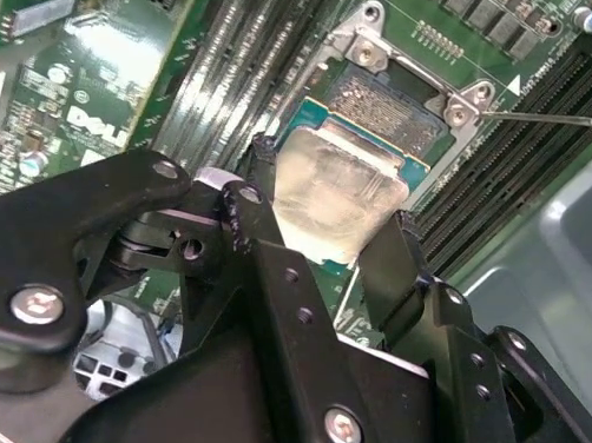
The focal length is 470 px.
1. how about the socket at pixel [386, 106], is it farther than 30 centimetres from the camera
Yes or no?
No.
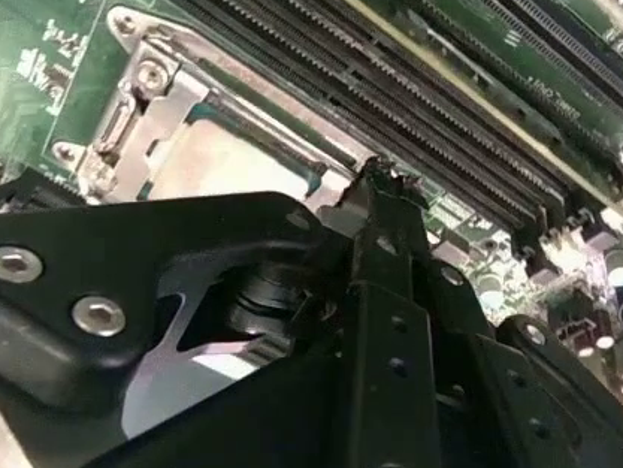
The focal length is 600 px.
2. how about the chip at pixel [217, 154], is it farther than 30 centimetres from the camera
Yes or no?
No.
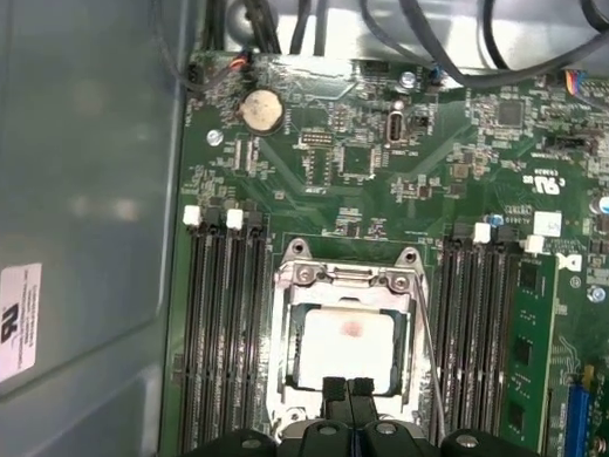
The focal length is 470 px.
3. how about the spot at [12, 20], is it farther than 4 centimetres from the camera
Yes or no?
Yes.
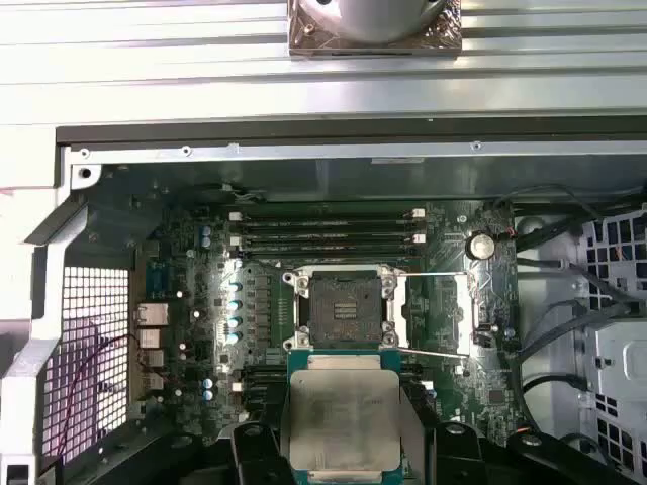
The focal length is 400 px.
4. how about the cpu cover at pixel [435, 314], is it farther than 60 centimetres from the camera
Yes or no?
No.
